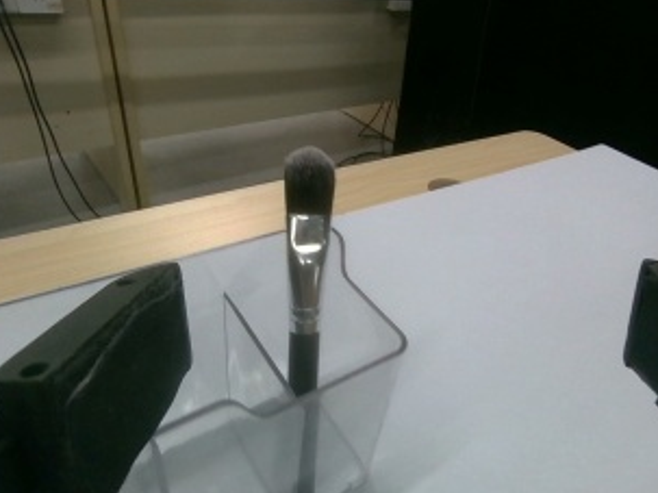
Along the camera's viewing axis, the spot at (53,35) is 43.9 inches out.
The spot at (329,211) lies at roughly 7.1 inches from the camera.
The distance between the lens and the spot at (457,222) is 15.4 inches.
